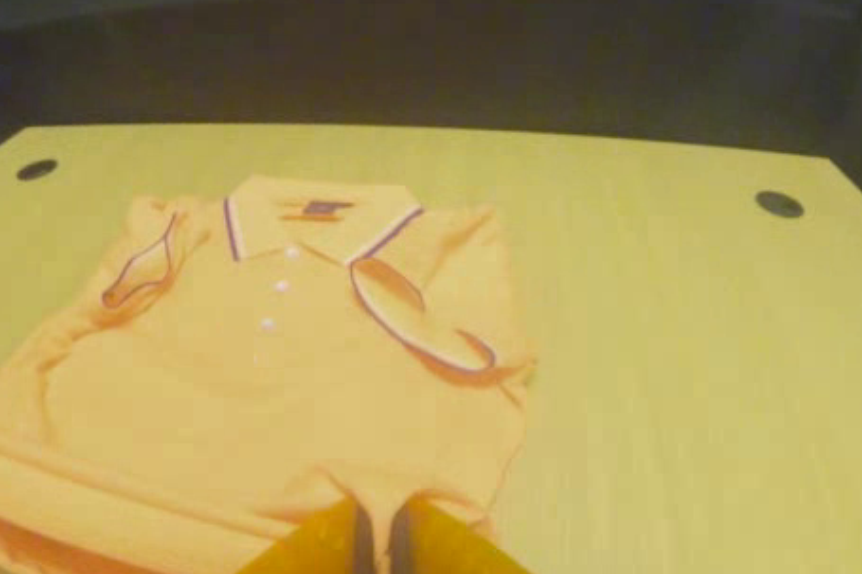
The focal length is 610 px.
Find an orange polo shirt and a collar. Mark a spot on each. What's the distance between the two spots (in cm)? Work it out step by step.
Orange polo shirt: pixel (277, 370), depth ≈ 36.0 cm
Collar: pixel (338, 218), depth ≈ 50.0 cm
Offset in the image plane ≈ 11.6 cm
Depth offset = 50.0 − 36.0 = 14.0 cm
Distance = √(offset in the image plane² + depth offset²) = √(11.6² + 14.0²) = 18.2 cm
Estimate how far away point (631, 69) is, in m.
0.609
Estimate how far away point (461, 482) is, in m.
0.286
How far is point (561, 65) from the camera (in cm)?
62.2
